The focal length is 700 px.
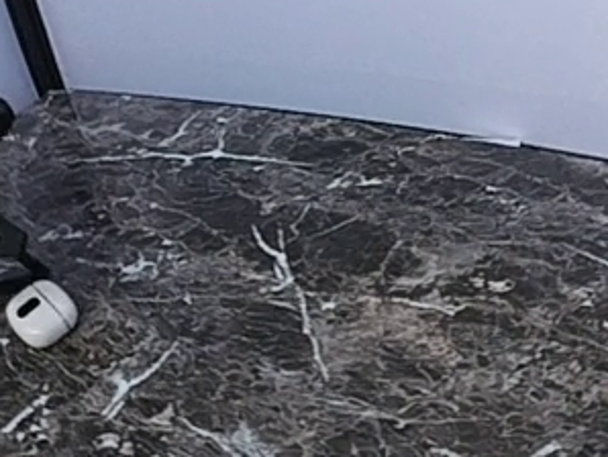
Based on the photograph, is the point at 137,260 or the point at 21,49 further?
the point at 21,49

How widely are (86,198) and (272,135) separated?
0.18 meters

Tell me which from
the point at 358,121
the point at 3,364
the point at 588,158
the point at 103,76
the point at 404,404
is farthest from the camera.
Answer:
the point at 103,76

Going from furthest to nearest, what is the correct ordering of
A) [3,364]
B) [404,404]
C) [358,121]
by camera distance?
[358,121], [3,364], [404,404]

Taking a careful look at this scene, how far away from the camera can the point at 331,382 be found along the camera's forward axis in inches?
15.39

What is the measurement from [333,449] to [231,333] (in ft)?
0.38

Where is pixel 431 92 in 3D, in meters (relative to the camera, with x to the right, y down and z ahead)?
(0.113, -0.122, 0.613)

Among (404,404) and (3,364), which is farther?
(3,364)

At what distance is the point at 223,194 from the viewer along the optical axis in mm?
574

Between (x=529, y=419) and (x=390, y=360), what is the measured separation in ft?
0.29

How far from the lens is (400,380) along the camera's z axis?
1.250ft

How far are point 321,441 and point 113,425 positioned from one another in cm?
12.7

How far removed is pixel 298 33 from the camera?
65.6 centimetres

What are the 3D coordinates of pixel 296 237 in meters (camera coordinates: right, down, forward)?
(-0.005, 0.007, 0.509)

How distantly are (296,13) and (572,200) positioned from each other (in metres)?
0.32

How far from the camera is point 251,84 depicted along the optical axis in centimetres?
72.6

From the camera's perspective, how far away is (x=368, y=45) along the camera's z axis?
62.1 cm

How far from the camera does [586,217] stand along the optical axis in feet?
1.53

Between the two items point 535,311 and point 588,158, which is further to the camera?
point 588,158

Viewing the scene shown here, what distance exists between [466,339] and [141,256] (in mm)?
259

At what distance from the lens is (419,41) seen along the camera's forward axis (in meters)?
0.59

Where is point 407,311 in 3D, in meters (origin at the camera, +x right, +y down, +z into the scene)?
(0.063, 0.051, 0.426)

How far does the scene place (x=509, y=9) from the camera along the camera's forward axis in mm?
528
